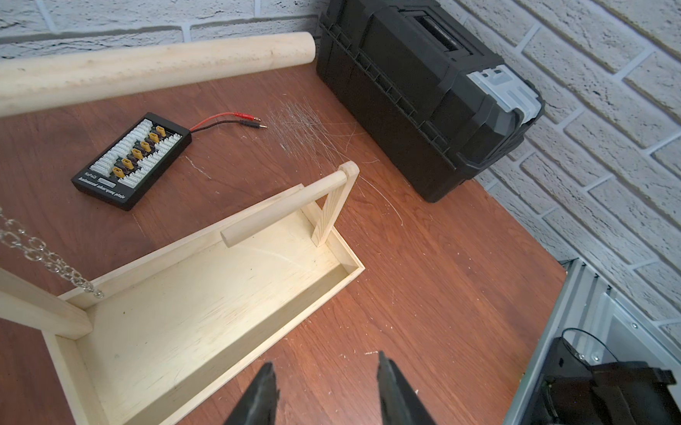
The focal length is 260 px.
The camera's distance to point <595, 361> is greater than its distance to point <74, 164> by 107 millimeters.
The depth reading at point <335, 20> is 500 millimeters.
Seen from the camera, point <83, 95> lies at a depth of 112 millimeters.
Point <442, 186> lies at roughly 462 millimeters from the camera.
